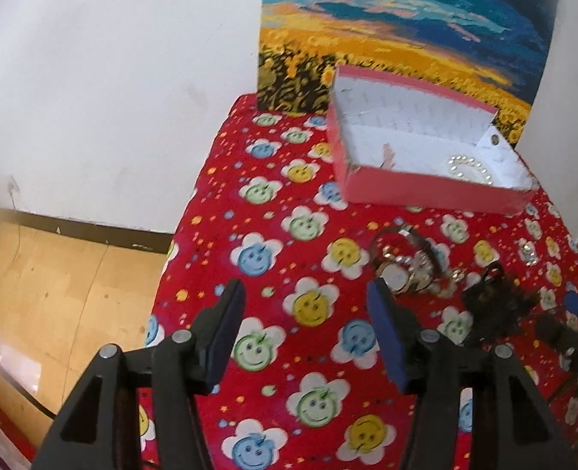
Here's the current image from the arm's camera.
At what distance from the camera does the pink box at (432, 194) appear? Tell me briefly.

About 234 mm.

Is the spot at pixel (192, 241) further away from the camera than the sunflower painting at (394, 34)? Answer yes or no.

No.

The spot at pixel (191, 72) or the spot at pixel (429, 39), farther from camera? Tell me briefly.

It would be the spot at pixel (191, 72).

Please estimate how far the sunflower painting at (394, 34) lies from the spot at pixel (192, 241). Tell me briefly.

I'd say 360 mm.

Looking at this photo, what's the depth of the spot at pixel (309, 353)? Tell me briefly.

About 169 mm.

